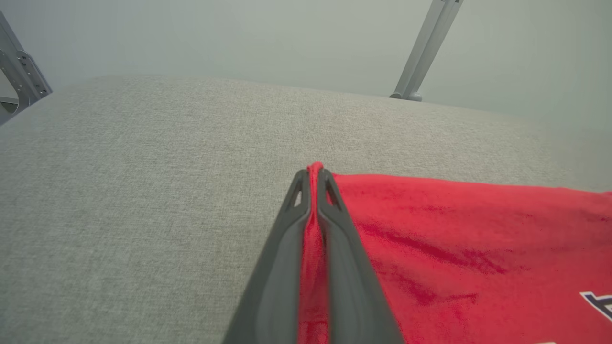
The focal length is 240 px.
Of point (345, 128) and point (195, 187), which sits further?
point (345, 128)

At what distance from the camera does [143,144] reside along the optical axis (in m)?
0.197

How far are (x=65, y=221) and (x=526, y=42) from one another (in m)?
0.869

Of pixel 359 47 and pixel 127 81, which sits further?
pixel 359 47

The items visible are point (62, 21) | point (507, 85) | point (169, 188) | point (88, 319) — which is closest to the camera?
point (88, 319)

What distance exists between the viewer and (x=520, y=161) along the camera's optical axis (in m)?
0.254

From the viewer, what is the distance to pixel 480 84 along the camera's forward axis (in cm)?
63.1

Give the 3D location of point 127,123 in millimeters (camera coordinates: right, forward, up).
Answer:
(-165, 214, 38)

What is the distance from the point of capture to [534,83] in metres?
0.623

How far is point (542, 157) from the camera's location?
0.266m

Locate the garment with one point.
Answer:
(453,229)

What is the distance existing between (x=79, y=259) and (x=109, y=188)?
5.2cm

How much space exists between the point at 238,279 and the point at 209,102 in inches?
7.38

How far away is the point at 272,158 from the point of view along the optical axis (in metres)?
0.204

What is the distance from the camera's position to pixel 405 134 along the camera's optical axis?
257 mm

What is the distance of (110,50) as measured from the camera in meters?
0.516

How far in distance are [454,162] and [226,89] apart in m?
0.261

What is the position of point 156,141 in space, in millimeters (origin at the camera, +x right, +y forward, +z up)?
(-129, 202, 20)
